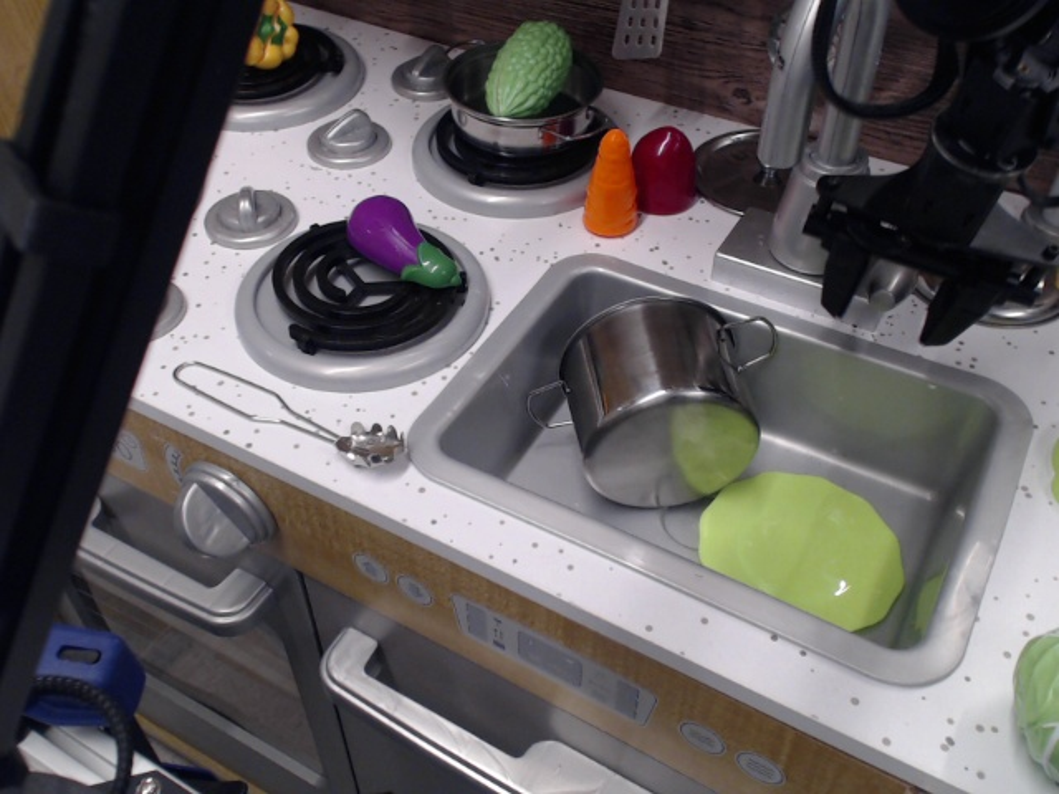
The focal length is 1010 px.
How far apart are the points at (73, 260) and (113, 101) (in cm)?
2.4
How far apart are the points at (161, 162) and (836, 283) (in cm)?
37.0
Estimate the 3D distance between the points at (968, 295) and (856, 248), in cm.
5.2
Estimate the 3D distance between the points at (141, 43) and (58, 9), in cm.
1.6
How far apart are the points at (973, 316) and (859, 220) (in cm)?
6.7
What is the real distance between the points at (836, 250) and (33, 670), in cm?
36.3
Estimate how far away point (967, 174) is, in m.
0.380
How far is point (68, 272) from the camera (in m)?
0.143
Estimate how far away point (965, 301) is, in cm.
43.7
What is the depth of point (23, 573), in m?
0.166
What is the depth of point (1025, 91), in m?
0.351
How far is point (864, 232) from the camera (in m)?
0.435
